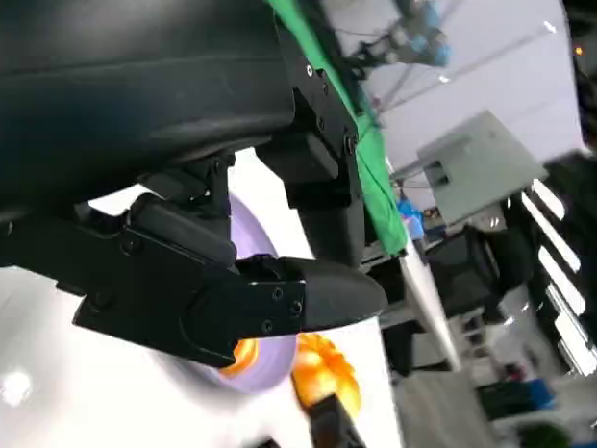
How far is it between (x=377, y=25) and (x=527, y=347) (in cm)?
381.0

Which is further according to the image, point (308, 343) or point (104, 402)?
point (308, 343)

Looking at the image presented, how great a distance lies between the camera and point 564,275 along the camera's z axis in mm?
4016

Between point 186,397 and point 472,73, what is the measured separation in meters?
2.073

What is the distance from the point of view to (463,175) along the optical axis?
4.510 feet

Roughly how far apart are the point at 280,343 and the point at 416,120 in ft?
6.248

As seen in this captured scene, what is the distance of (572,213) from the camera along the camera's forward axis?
384.9cm

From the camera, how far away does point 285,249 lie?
0.552 metres

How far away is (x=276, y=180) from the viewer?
64.2 cm

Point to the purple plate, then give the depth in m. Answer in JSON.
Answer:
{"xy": [262, 355], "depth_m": 0.376}

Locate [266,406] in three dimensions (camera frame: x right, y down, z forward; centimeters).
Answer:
(-3.0, 17.5, 35.9)

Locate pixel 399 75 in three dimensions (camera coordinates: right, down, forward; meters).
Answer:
(0.519, -0.768, 1.943)

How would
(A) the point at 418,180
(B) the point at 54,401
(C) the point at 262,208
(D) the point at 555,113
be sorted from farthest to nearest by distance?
(D) the point at 555,113
(A) the point at 418,180
(C) the point at 262,208
(B) the point at 54,401

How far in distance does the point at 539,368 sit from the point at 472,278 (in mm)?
3038

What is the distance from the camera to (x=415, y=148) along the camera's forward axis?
6.901 feet

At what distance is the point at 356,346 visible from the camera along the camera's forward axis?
2.168ft

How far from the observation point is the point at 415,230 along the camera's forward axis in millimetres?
1359

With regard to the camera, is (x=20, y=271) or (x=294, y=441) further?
(x=294, y=441)
